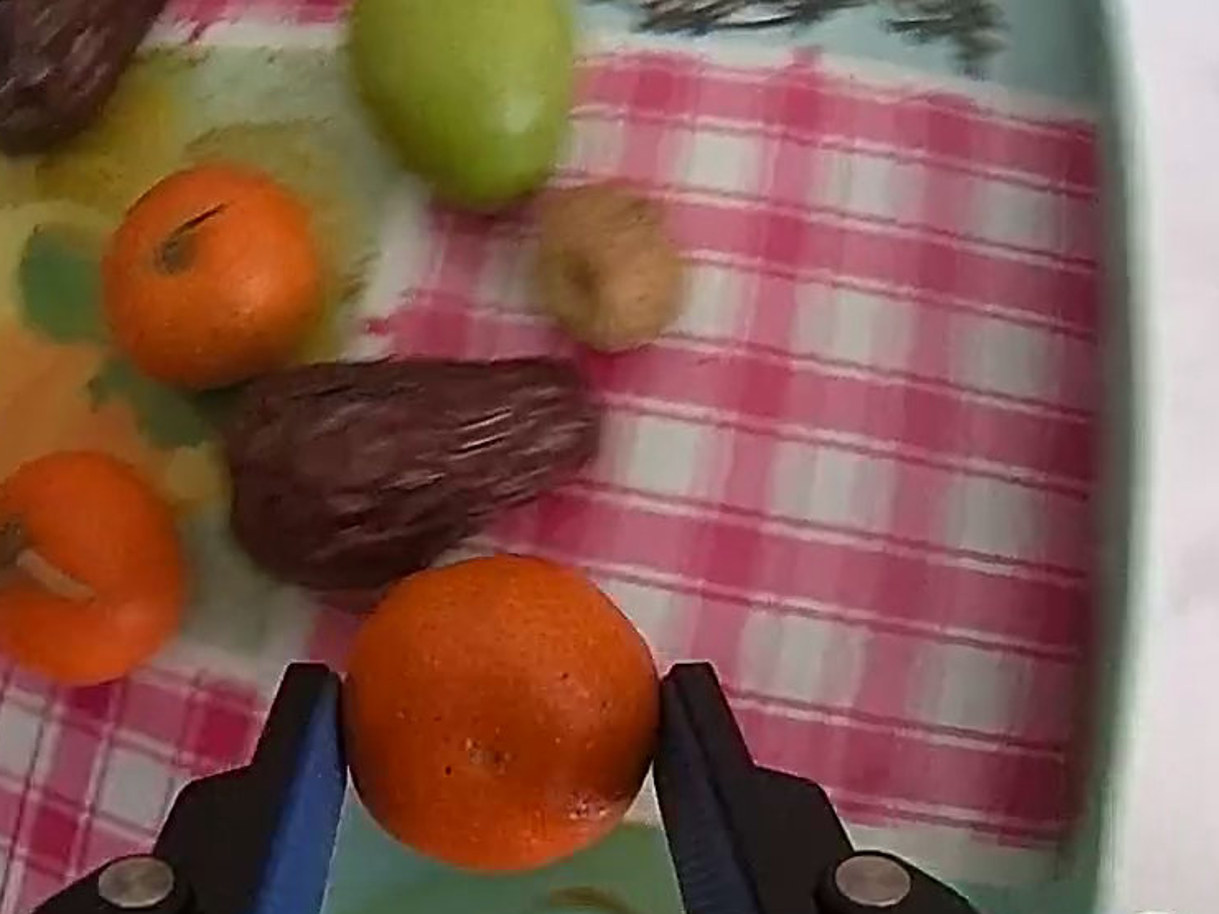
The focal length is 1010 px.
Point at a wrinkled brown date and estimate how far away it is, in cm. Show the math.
Pixel: (361, 471)
Edges: (231, 488), (593, 453)
Span in the image = sqrt((593 - 231)**2 + (488 - 453)**2) = 364 px
Actual span ~ 5.2 cm
Depth = focal length * actual span / span in the image = 1010 * 5.2 / 364 = 14.4 cm
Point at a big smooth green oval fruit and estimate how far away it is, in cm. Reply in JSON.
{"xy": [462, 33], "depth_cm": 14.8}
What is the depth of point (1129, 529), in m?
0.112
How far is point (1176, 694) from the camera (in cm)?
12.6
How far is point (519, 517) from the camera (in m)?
0.157
